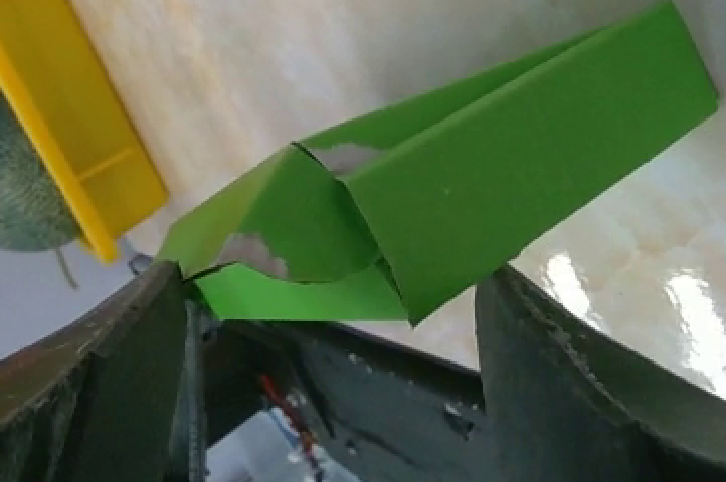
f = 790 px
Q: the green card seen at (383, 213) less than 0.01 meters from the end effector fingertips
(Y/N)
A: N
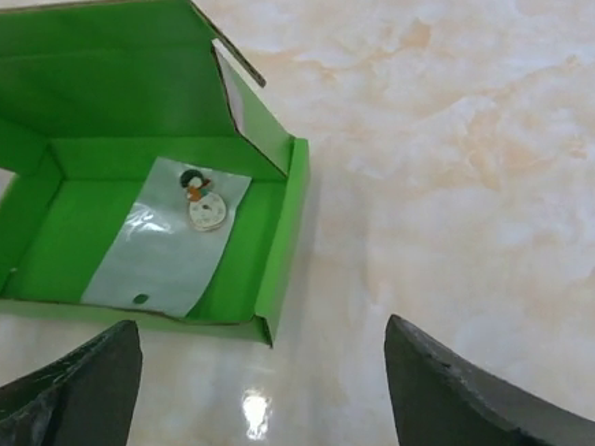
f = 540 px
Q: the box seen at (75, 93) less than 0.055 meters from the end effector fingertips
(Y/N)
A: N
